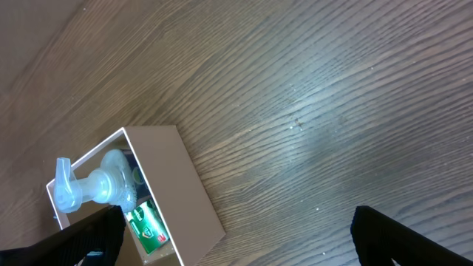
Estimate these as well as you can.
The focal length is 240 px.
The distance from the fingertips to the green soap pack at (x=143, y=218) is 13.6 inches.
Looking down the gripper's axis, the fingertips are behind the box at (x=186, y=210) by 6.6 inches.
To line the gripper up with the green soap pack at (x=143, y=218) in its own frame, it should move 5.9 inches to the left and 8.6 inches down.
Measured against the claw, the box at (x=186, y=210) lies left.
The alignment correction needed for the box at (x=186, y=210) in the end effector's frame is 2.5 inches to the left and 5.9 inches down.
